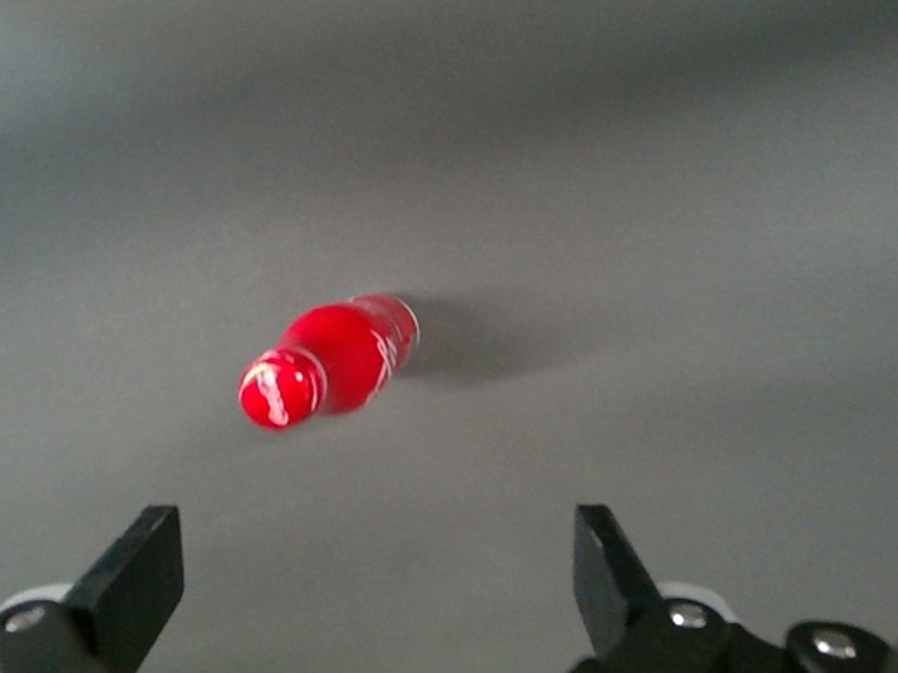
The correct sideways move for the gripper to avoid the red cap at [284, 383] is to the right.
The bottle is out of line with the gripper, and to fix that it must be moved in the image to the right.
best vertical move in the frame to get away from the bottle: down
